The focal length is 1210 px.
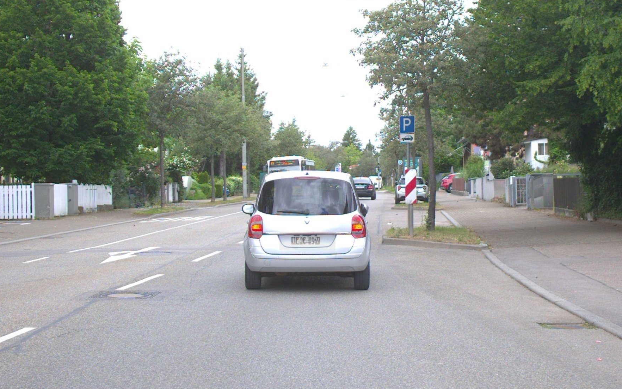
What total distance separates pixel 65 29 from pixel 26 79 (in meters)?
2.56

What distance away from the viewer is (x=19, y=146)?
1879 inches

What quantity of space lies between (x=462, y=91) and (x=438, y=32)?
143 cm

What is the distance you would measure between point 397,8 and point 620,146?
6876 mm

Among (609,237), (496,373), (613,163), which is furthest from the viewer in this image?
(613,163)

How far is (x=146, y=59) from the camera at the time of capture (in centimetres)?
6176

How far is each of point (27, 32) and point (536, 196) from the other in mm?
22310

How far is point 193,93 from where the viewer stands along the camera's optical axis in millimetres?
52836

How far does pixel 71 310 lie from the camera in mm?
13971

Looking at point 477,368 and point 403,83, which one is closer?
point 477,368

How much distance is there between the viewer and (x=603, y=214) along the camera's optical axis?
31.3m

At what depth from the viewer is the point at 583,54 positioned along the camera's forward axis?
2614cm

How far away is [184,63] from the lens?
53765mm

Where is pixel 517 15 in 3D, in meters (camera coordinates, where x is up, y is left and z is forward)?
(4.06, -4.72, 27.61)

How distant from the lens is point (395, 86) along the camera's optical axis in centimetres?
2589

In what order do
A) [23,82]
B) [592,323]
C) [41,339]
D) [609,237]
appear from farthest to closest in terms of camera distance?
[23,82] > [609,237] > [592,323] > [41,339]

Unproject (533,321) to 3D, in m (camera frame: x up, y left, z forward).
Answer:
(-1.35, -2.37, 12.88)

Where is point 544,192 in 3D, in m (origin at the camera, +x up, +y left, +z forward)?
(0.07, -8.39, 43.31)

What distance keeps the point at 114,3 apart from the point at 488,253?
1256 inches

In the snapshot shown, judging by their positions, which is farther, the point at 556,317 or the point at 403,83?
the point at 403,83

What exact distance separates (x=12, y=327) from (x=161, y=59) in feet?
173

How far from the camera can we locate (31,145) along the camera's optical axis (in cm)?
4736

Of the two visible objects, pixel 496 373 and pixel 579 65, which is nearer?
pixel 496 373
